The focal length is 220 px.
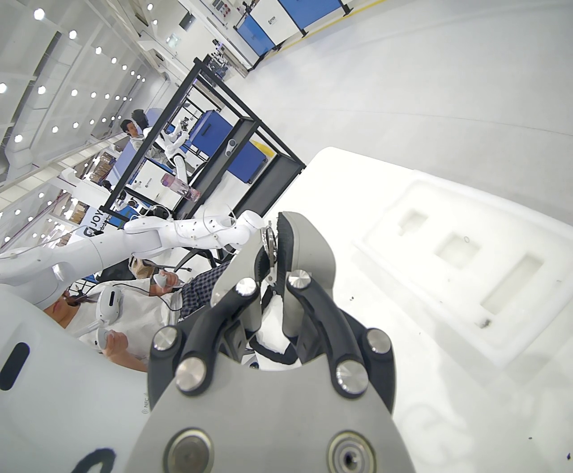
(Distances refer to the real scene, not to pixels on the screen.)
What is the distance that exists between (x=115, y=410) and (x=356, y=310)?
47.7 centimetres

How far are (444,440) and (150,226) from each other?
739 mm

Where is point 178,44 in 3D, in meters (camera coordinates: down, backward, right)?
(-4.598, -5.093, -2.555)

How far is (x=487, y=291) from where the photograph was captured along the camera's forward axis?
0.941 feet

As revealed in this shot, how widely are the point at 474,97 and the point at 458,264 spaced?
1.37m

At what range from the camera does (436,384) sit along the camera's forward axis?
0.30 meters

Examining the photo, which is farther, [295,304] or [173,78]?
[173,78]

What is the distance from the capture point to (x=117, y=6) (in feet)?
11.90

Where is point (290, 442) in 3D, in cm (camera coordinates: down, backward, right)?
(5.0, -4.6, 0.3)

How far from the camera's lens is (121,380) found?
0.39m

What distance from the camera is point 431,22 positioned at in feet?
5.36

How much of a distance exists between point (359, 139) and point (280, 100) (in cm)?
217.4

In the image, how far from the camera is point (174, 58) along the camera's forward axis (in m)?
5.14

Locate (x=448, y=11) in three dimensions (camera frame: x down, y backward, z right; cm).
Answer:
(-178.5, -153.9, 140.3)

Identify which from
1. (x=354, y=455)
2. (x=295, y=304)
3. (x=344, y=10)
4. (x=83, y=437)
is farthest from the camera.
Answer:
(x=344, y=10)

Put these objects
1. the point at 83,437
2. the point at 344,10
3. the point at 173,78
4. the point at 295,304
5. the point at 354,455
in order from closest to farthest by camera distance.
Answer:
the point at 354,455 < the point at 295,304 < the point at 83,437 < the point at 344,10 < the point at 173,78

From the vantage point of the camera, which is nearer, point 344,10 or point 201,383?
point 201,383

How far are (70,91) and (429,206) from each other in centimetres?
656.5

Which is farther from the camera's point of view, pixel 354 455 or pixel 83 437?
pixel 83 437

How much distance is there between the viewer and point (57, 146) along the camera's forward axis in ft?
15.01

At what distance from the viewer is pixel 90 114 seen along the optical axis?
4.99m

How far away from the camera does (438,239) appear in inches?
14.44

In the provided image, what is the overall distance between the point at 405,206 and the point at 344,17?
405.4 cm
